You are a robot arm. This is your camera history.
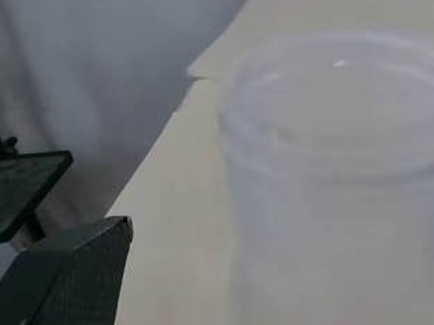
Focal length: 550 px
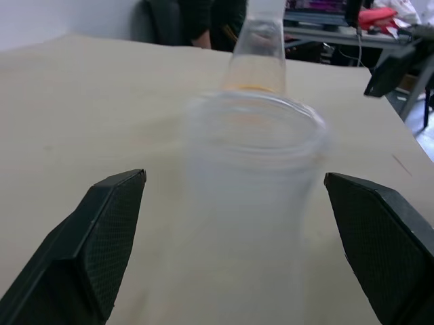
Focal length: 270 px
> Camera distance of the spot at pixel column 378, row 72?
19.7cm
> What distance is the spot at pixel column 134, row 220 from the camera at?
8.9cm
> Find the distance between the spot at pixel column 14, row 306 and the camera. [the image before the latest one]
6.7cm
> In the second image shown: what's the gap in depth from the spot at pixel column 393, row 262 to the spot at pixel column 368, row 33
89.1cm
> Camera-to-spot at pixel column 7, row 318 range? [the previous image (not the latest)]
6.5cm
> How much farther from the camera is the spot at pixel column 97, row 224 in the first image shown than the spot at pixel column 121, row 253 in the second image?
2.1cm
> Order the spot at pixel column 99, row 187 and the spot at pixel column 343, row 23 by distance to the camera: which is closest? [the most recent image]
The spot at pixel column 99, row 187
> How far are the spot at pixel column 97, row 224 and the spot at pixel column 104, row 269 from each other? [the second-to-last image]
1.0cm
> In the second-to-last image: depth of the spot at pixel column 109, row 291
9.0cm
